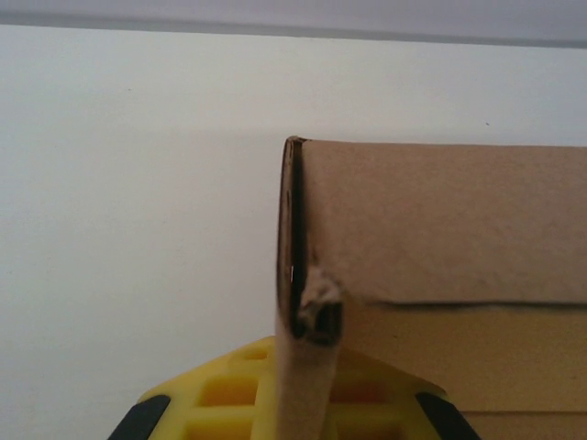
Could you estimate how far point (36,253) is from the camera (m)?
0.216 meters
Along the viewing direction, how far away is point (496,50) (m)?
0.386 meters
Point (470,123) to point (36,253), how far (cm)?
35.1 centimeters
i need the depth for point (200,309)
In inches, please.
8.3 inches
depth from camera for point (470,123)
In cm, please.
32.3 centimeters
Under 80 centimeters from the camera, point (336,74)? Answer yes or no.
yes
